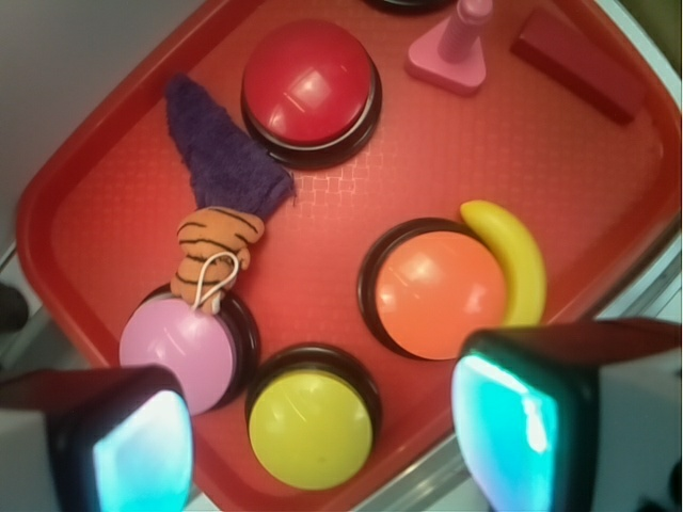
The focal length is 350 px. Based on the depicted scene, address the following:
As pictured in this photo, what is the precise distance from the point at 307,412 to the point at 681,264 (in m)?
0.26

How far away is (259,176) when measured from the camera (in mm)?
213

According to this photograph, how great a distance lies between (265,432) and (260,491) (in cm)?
6.9

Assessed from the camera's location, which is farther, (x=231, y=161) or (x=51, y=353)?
(x=51, y=353)

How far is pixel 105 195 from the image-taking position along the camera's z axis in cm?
23.5

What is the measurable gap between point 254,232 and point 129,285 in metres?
0.10

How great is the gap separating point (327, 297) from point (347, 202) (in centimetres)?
6.2

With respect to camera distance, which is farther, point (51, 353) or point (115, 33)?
point (51, 353)

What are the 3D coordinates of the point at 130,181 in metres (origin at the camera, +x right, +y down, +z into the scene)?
(-0.132, -0.054, 0.234)

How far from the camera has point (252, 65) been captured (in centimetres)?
19.6

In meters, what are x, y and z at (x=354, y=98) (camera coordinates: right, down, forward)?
(0.017, -0.089, 0.191)

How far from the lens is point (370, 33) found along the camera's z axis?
0.22m

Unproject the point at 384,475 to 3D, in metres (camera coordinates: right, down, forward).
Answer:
(0.038, 0.134, 0.214)

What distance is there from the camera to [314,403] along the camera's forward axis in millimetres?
193

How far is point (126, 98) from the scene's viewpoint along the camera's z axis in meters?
0.22

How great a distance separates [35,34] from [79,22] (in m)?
0.03

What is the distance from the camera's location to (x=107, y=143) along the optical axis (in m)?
0.23

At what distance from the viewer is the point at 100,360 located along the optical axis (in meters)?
0.22

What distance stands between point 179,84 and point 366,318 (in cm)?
18.4

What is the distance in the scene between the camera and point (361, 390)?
20.3 cm
